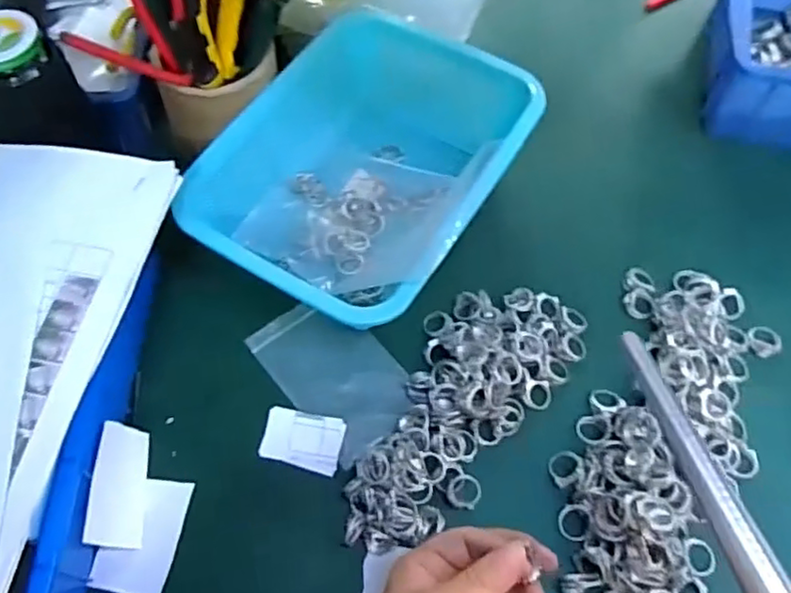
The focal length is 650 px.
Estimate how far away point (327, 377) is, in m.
0.472
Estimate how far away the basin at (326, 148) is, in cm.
52.2
